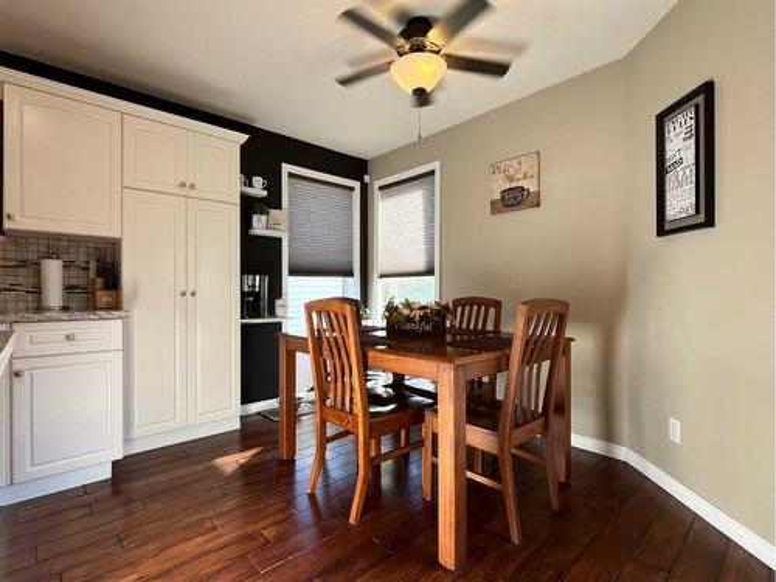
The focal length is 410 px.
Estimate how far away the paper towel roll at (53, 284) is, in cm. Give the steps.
Opposite edges: (51, 258), (52, 310)
Real span ≈ 32.5 cm
Span in the image = √((52 − 51)² + (310 − 258)²) = 52 px
Distance from the camera = focal length × real span ÷ span in the image = 410 × 32.5 ÷ 52 = 256.2 cm
